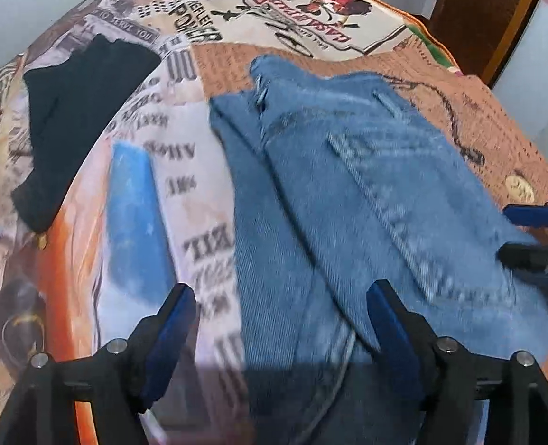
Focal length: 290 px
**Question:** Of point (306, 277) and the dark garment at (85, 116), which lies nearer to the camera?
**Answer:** point (306, 277)

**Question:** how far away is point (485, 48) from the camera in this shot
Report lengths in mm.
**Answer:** 1245

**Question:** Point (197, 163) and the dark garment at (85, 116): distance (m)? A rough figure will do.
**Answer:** 0.18

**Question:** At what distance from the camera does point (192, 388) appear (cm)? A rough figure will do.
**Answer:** 10

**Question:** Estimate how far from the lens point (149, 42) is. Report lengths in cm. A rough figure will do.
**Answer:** 46

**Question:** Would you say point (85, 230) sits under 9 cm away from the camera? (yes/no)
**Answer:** No

